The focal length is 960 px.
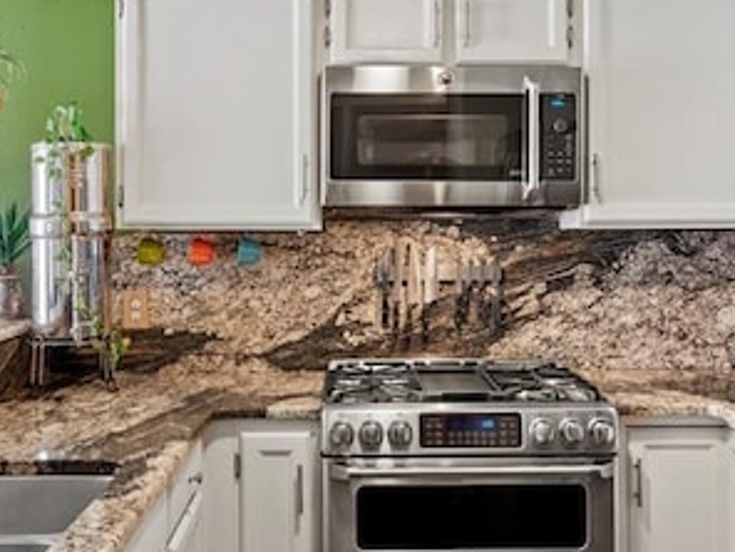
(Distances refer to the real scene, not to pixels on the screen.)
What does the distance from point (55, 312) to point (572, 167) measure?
1.64 m

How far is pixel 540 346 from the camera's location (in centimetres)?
333

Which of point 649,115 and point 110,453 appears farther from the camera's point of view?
point 649,115

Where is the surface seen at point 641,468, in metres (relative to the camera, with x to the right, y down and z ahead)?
(0.76, 0.53, 2.75)

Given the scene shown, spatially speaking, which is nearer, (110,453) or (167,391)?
(110,453)

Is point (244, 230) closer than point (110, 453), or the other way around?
point (110, 453)

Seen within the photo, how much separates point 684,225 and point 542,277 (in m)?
0.52

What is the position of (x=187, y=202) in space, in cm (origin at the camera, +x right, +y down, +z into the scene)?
(-56, -23, 296)

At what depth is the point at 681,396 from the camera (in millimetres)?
2866

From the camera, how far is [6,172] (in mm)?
3343

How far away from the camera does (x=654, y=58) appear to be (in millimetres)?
2963

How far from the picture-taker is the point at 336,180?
293cm

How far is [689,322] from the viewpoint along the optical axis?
3.32 metres

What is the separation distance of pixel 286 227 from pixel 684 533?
1.44 m

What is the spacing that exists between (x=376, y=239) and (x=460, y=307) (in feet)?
1.21

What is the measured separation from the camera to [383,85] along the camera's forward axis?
2.91 m

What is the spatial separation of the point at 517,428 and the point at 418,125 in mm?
949

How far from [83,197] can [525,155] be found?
1361 millimetres

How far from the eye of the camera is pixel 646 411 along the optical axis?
2.73m

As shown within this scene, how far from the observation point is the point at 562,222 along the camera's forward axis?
314 centimetres

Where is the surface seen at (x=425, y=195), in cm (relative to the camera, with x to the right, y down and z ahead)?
(18, -25, 291)
